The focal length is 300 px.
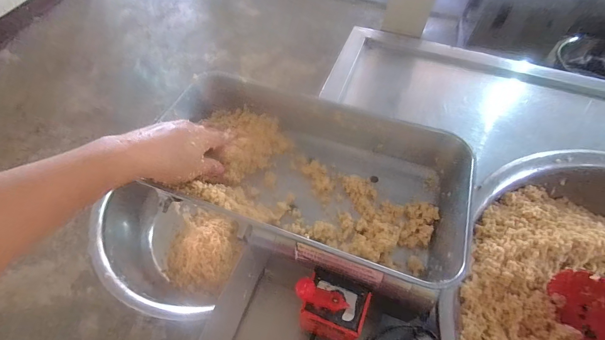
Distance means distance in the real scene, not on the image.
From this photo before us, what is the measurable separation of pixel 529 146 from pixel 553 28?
1316 millimetres

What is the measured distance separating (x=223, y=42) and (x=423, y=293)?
225.8 centimetres

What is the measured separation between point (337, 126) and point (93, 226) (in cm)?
71.7

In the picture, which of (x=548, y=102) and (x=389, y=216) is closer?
(x=389, y=216)

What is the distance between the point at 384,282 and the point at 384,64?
755 mm

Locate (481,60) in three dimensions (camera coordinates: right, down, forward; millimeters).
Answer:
(571, -349, 970)

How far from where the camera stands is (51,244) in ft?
4.406

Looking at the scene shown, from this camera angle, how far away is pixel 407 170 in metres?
0.425

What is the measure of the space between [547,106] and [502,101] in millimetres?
119

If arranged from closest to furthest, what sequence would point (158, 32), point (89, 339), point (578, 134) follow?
point (578, 134), point (89, 339), point (158, 32)

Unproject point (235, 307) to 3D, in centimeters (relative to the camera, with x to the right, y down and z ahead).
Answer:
(-11.5, 23.9, 52.8)

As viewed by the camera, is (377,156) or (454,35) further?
(454,35)

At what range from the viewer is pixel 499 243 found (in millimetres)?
420

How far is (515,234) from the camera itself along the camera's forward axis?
0.426m

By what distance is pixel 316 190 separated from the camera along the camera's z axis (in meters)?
0.408

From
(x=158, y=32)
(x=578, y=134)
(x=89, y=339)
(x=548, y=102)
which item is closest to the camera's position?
(x=578, y=134)

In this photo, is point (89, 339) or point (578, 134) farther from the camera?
point (89, 339)

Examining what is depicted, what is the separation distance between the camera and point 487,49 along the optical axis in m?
1.844

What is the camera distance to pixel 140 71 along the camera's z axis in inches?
78.97

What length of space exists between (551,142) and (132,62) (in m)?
2.294

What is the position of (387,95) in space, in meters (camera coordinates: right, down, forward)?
(0.240, -0.211, 0.863)

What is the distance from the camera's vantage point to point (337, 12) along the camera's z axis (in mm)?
2644

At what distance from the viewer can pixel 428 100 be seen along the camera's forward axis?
0.844 meters
